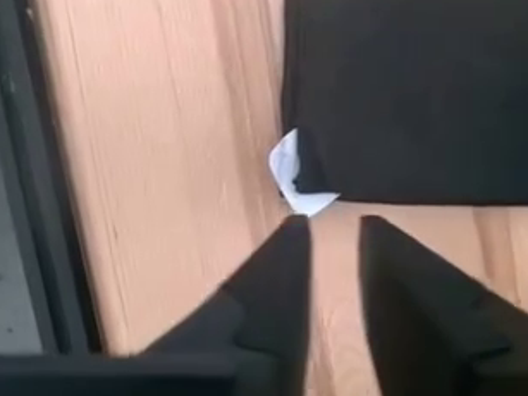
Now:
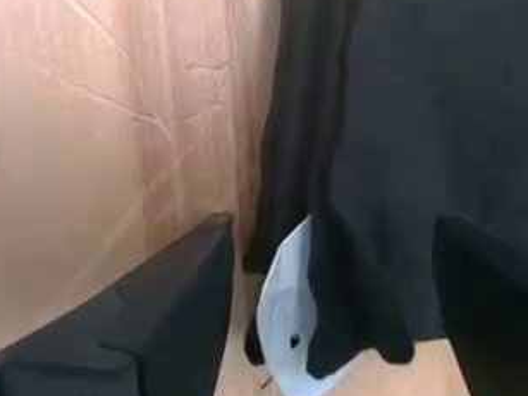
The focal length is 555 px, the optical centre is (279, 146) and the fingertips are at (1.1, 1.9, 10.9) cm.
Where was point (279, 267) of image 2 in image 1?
[284, 144]
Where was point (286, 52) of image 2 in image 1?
[287, 48]
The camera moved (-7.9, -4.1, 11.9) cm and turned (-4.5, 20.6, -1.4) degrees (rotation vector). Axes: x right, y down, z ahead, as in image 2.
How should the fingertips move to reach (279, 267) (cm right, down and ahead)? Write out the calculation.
In image 1: (284, 144)
Lens distortion: small
Corrected for the turn = (284, 144) rotated by (4.5, -20.6, 1.4) degrees = (76, 96)
Shift in x = 76 − 279 = -203 px
Pixels from centre = 76 − 279 = -203 px
Depth = (focal length × move right − pixels from centre × move ahead) ÷ shift = (555 × (-7.9) − (-203) × 11.9) ÷ (-203) = (-4384.5 − (-2415.7)) ÷ (-203) = -1968.8 ÷ (-203) = 9.7 cm
Right of the camera = (x − centre x) × depth ÷ focal length = (279 − 279) × 9.7 ÷ 555 = 0.0 cm
Down from the camera = (y − centre y) × depth ÷ focal length = (267 − 146) × 9.7 ÷ 555 = 2.1 cm
Offset = (right, down, depth) − fingertips = (0.0, 2.1, 9.7) − (1.1, 1.9, 10.9) = (-1.1, 0.2, -1.2) cm
Between the fingers? yes
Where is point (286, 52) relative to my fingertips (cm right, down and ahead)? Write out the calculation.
In image 1: (287, 48)
Lens distortion: small
Corrected for the turn = (287, 48) rotated by (4.5, -20.6, 1.4) degrees = (81, -8)
Shift in x = 81 − 286 = -205 px
Pixels from centre = 81 − 279 = -198 px
Depth = (focal length × move right − pixels from centre × move ahead) ÷ shift = (555 × (-7.9) − (-198) × 11.9) ÷ (-205) = (-4384.5 − (-2356.2)) ÷ (-205) = -2028.3 ÷ (-205) = 9.9 cm
Right of the camera = (x − centre x) × depth ÷ focal length = (286 − 279) × 9.9 ÷ 555 = 0.1 cm
Down from the camera = (y − centre y) × depth ÷ focal length = (52 − 146) × 9.9 ÷ 555 = -1.7 cm
Offset = (right, down, depth) − fingertips = (0.1, -1.7, 9.9) − (1.1, 1.9, 10.9) = (-1.0, -3.6, -1.0) cm
Between the fingers? no
